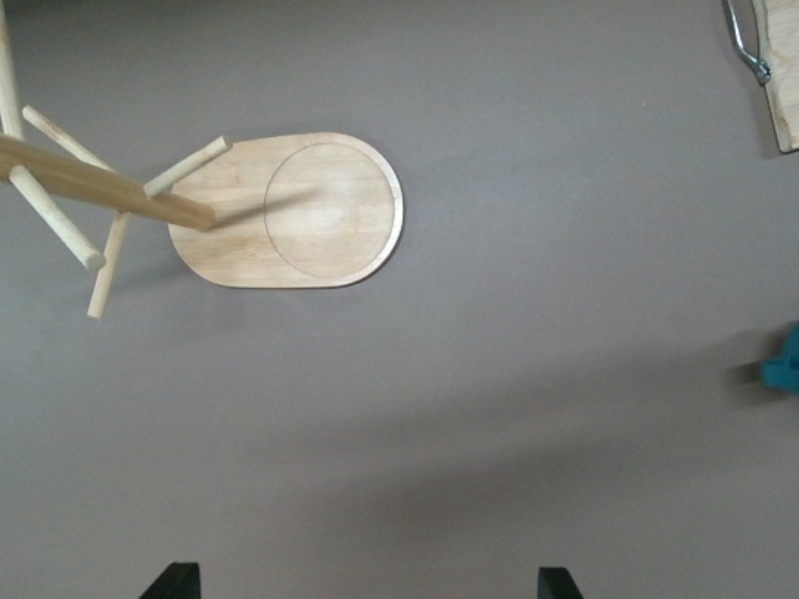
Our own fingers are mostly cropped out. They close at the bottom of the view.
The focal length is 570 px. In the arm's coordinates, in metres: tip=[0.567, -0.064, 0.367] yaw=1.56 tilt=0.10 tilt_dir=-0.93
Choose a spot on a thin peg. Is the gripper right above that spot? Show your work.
Thin peg: at (220, 146)
Spot straight below the gripper: (428, 368)
Gap right in the image ≈ -0.129 m
Gap up in the image ≈ 0.173 m
Image right, in the arm's axes = (cos(yaw), sin(yaw)) = (cos(1.56), sin(1.56)) = (0.011, 1.000)
Image up, in the arm's axes = (-sin(yaw), cos(yaw)) = (-1.000, 0.011)
Move = gap right × image right + gap up × image up = -0.129 × (0.011, 1.000) + 0.173 × (-1.000, 0.011) = (-0.174, -0.127) m
Target = tip + move = (0.567, -0.064) + (-0.174, -0.127) = (0.393, -0.191) m
Length of the move = √((-0.174)² + (-0.127)²) = 0.215 m
Lined up (within 0.02 m)? 0.215 ≥ 0.02, so no
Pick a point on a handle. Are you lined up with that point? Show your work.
Handle: at (783, 375)
Spot straight below the gripper: (428, 368)
Gap right in the image ≈ 0.287 m
Gap up in the image ≈ 0.000 m
Image right, in the arm's axes = (cos(yaw), sin(yaw)) = (cos(1.56), sin(1.56)) = (0.011, 1.000)
Image up, in the arm's axes = (-sin(yaw), cos(yaw)) = (-1.000, 0.011)
Move = gap right × image right + gap up × image up = 0.287 × (0.011, 1.000) + 0.000 × (-1.000, 0.011) = (0.003, 0.287) m
Target = tip + move = (0.567, -0.064) + (0.003, 0.287) = (0.570, 0.223) m
Length of the move = √(0.003² + 0.287²) = 0.287 m
Lined up (within 0.02 m)? 0.287 ≥ 0.02, so no
